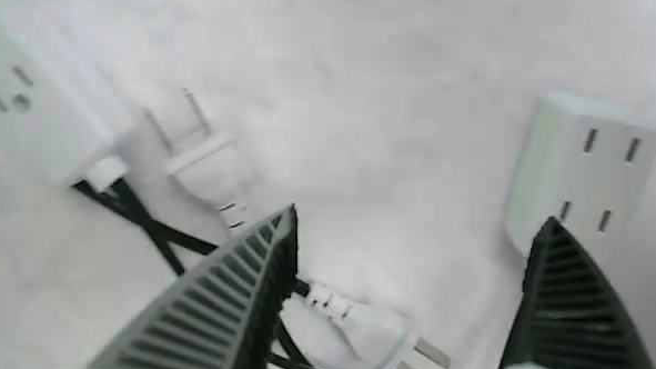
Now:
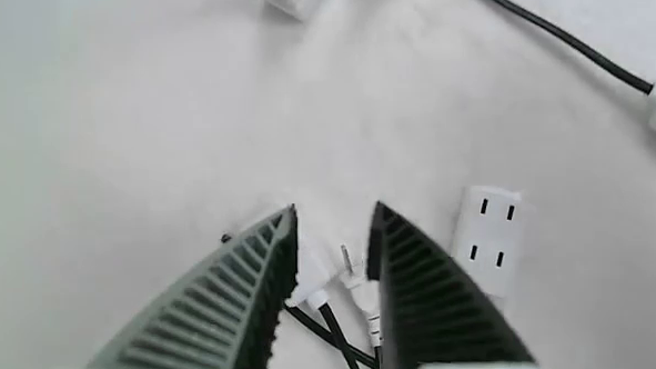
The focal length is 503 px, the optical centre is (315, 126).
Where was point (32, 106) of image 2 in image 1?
out of view
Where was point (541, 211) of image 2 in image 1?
[481, 29]
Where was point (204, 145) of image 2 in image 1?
out of view
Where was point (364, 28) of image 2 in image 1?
out of view
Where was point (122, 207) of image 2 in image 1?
out of view
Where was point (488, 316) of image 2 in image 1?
on the gripper
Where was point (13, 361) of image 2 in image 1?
out of view
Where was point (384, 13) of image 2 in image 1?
out of view
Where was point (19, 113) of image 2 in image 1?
out of view
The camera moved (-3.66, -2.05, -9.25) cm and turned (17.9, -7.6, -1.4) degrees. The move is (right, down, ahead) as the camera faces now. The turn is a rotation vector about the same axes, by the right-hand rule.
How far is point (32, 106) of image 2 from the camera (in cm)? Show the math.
Match in image 1: out of view, so can't triangulate
Depth by eye ~ 27.1 cm
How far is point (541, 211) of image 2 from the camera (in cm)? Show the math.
Match in image 1: (481, 29)
Lens distortion: small
With the camera's turn undone = (481, 29) rotated by (-17.9, 7.6, 1.4) degrees = (558, 192)
Parallax in y = 192 - 211 = -19 px
Pixels from centre = 192 - 126 = 66 px
Depth = (focal length * move down - pixels from centre * move ahead) / parallax = (503 * (-2.05) - 66 * (-9.25)) / (-19) = (-1031.15 - (-610.5)) / (-19) = -420.65 / (-19) = 22.1 cm
